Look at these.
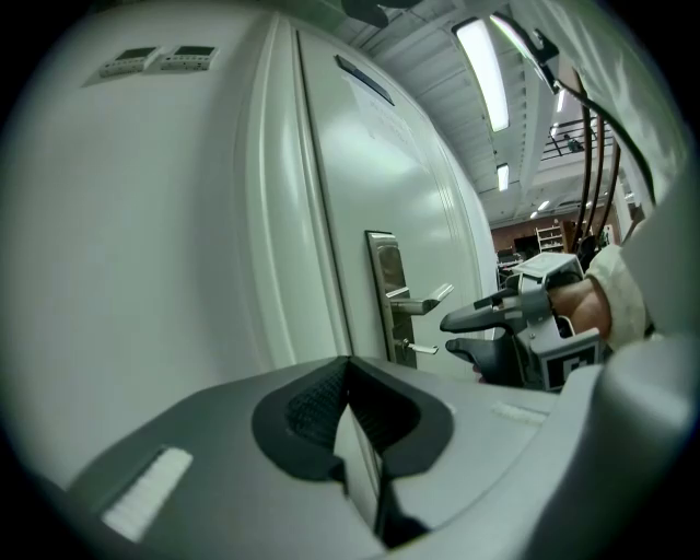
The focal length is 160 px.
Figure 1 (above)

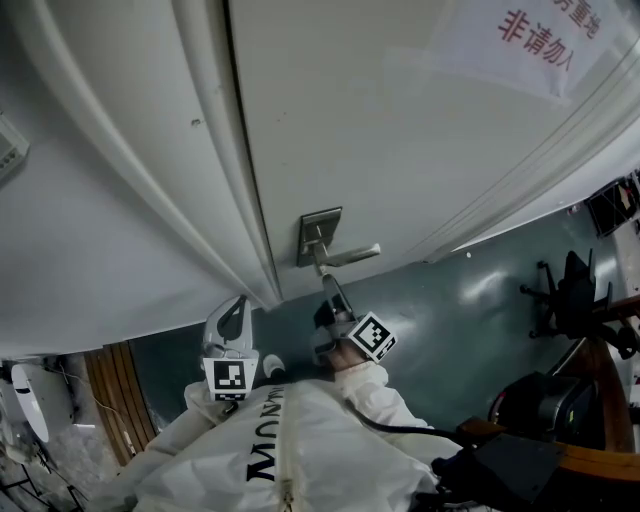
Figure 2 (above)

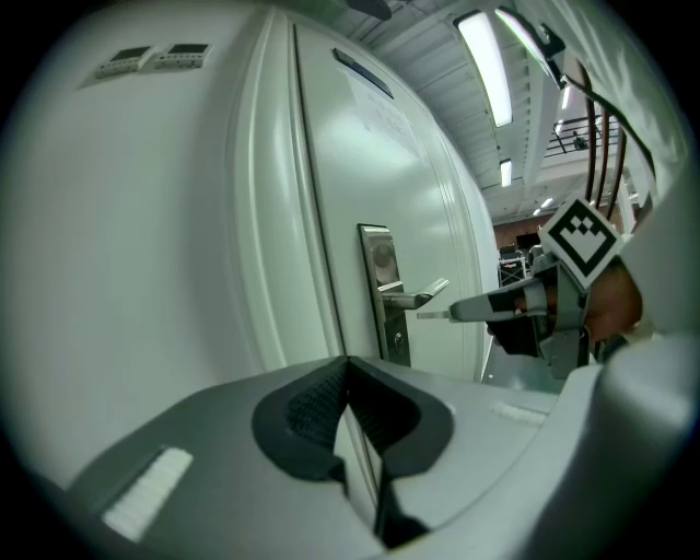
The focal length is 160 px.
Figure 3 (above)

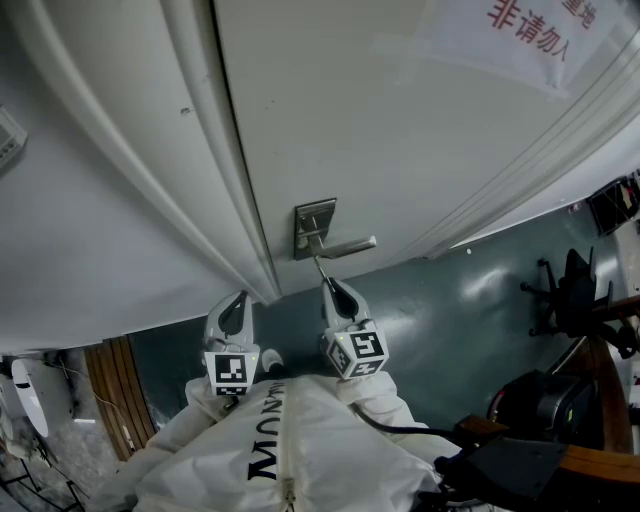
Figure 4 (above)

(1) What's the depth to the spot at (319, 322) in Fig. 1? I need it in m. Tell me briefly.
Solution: Estimated at 0.166 m.
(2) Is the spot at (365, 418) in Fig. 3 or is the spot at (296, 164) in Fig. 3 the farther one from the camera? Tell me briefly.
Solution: The spot at (296, 164) in Fig. 3.
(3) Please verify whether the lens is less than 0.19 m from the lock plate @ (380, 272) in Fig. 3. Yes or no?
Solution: No.
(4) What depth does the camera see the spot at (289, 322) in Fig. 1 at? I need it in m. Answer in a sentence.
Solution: I'd say 0.141 m.
